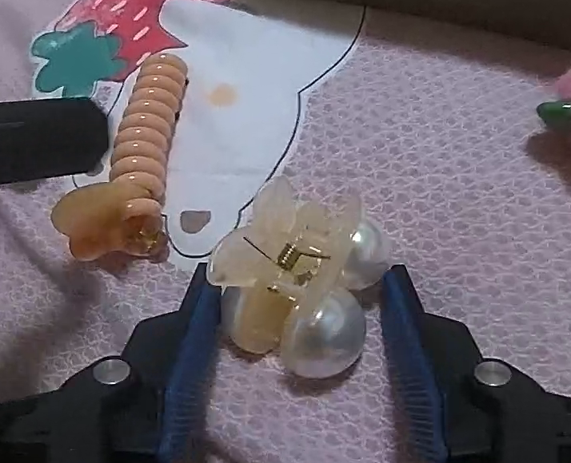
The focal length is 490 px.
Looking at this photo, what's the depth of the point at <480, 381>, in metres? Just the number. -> 0.078
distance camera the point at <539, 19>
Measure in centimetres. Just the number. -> 14.1
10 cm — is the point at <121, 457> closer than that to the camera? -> Yes.
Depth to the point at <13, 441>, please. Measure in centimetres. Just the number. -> 6.8
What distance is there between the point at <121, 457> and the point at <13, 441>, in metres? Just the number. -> 0.019
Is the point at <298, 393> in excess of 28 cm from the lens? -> No.
